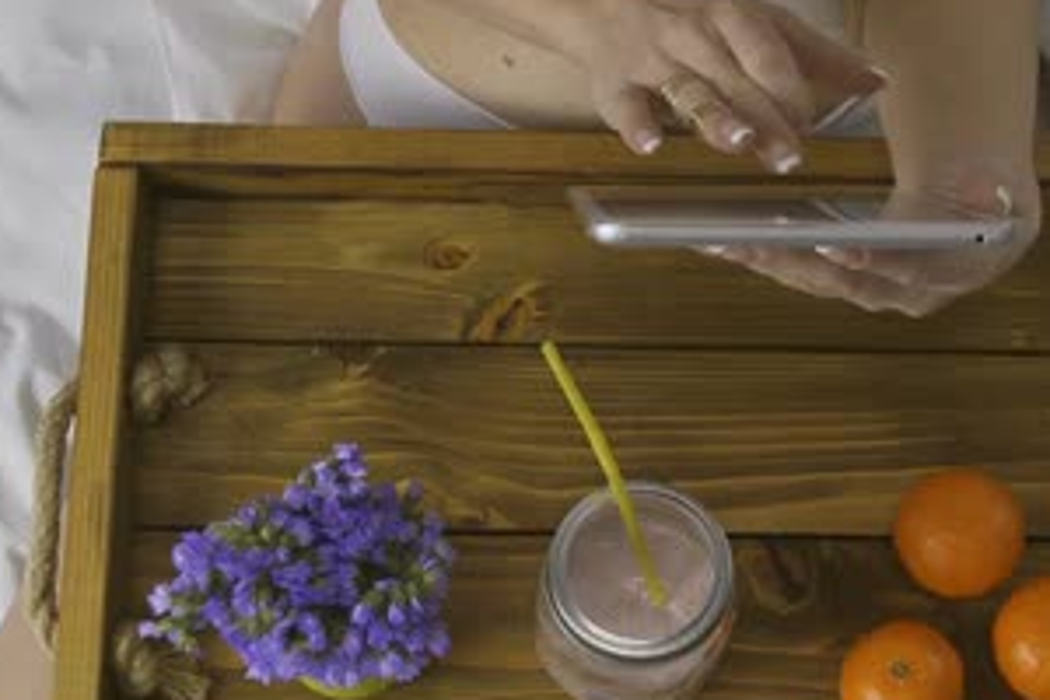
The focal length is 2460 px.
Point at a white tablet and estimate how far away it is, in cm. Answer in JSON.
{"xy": [764, 218], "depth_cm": 97.6}
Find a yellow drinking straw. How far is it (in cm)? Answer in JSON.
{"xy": [607, 470], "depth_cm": 103.3}
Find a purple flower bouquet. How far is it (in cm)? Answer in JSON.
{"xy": [316, 582], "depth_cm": 102.9}
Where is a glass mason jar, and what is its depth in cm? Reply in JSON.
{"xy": [621, 607], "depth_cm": 103.3}
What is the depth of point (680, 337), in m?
1.143
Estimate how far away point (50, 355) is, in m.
1.399
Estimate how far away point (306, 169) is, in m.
1.135
